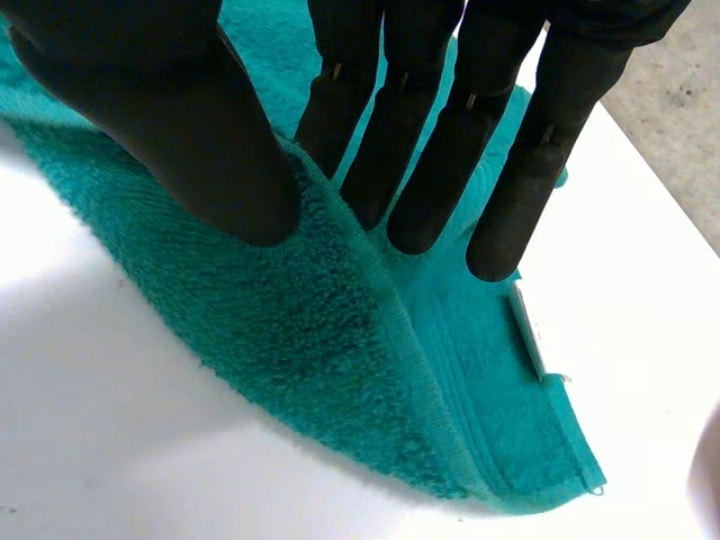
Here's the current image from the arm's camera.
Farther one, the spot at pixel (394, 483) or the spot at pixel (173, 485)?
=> the spot at pixel (394, 483)
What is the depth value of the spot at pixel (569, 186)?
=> 34.8 centimetres
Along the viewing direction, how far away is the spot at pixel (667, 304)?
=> 34.8 centimetres
